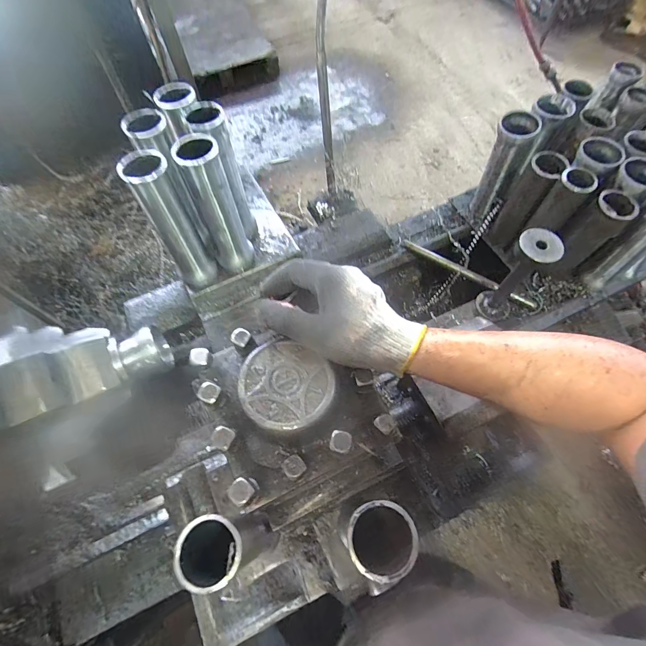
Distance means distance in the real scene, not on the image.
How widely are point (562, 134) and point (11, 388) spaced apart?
794 millimetres

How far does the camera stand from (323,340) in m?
0.291

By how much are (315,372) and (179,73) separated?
200.6cm

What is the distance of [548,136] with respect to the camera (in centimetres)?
56.4

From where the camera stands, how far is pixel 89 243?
1.447 meters

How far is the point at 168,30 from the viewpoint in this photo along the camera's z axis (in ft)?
5.299

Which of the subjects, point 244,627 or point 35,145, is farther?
point 35,145

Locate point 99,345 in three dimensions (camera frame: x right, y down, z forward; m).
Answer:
(-0.240, 0.024, 0.381)

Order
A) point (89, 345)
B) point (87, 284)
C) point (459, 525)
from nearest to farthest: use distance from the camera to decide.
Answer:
point (89, 345)
point (459, 525)
point (87, 284)

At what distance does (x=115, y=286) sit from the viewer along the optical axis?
4.592 feet

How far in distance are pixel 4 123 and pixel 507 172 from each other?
7.836ft

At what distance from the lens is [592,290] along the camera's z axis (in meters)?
0.587

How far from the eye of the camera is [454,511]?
1.468ft

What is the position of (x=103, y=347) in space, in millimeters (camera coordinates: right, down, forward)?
(-236, 27, 382)

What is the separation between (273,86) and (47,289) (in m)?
1.844

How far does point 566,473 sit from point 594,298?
3.064ft

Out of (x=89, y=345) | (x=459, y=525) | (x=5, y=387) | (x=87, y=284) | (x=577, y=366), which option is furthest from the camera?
(x=87, y=284)

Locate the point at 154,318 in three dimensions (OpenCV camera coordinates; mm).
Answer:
(-274, -8, 576)

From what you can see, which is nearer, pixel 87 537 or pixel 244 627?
pixel 244 627

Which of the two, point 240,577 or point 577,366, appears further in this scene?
point 240,577

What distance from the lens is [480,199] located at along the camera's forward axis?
2.110ft

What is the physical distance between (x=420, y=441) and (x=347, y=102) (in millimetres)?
2284

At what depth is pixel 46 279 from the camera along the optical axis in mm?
1290
